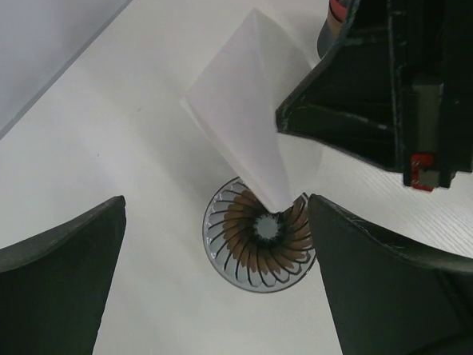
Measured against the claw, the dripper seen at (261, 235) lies right.
